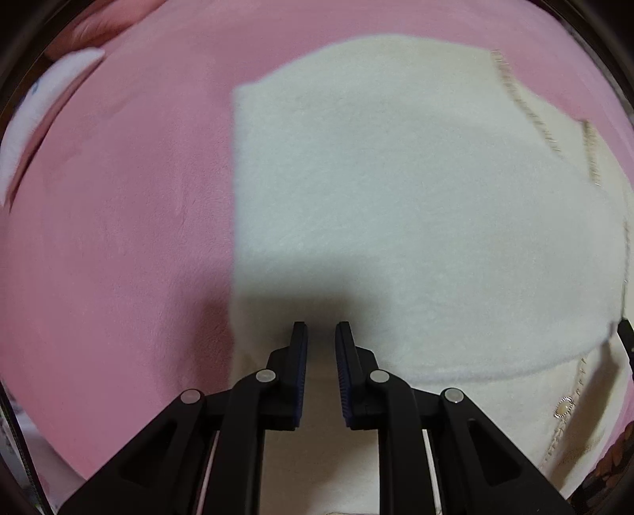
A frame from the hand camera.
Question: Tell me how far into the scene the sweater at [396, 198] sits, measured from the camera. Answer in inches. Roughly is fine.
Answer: About 5 inches.

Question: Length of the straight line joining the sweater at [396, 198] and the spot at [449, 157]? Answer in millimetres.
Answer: About 46 millimetres.

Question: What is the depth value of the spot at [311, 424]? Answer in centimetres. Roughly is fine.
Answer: About 11 centimetres.

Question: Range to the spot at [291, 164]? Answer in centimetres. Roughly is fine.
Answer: About 12 centimetres.

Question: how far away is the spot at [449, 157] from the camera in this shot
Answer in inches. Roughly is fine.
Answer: About 5 inches.

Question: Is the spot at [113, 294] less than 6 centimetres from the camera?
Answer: Nope.

